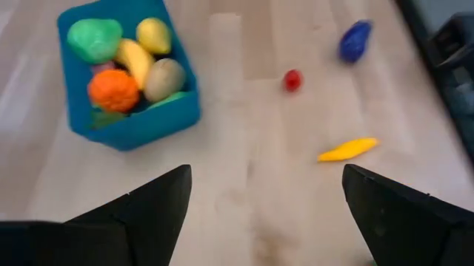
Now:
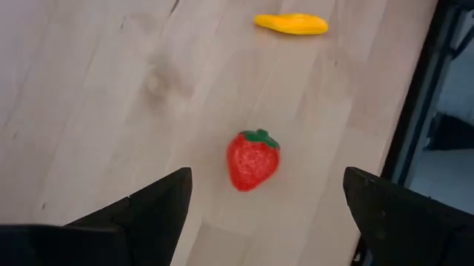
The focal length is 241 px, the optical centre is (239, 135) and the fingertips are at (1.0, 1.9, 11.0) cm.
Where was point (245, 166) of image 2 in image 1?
out of view
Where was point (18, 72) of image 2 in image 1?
out of view
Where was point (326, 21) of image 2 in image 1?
[375, 138]
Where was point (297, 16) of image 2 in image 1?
[350, 144]
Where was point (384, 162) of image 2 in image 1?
out of view
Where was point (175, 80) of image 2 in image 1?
[279, 237]
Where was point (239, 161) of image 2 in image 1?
out of view
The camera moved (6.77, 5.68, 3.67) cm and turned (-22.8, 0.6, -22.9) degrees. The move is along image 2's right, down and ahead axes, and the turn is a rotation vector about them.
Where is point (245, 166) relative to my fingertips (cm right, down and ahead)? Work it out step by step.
Match in image 1: out of view, so can't triangulate
Depth ≈ 17.4 cm
Right of the camera = (x - centre x) * depth / focal length = (245 - 239) * 17.4 / 241 = 0.4 cm
Down from the camera = (y - centre y) * depth / focal length = (166 - 135) * 17.4 / 241 = 2.2 cm
From the fingertips = (right, down, depth) - fingertips = (0.4, 2.2, 17.4) - (1.0, 1.9, 11.0) = (-0.6, 0.3, 6.4) cm
Would closing now pinch that exact spot? no
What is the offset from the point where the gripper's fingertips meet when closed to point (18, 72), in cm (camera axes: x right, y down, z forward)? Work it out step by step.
Match in image 1: out of view, so can't triangulate
Depth ≈ 20.2 cm
Right of the camera ≈ -18.8 cm
Down from the camera ≈ -5.4 cm
From the fingertips = (right, down, depth) - fingertips = (-18.8, -5.4, 20.2) - (1.0, 1.9, 11.0) = (-19.8, -7.3, 9.2) cm
Would closing now pinch that exact spot? no
